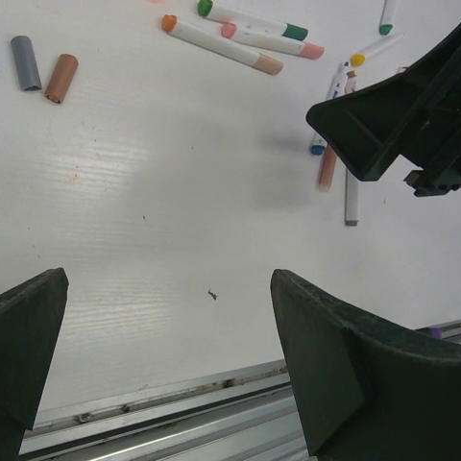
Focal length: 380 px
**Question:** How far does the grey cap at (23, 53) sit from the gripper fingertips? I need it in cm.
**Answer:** 17.6 centimetres

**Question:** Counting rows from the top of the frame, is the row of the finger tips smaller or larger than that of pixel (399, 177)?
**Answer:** larger

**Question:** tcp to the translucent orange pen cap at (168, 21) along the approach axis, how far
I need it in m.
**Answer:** 0.219 metres

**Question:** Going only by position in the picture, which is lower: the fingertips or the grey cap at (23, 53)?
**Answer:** the fingertips

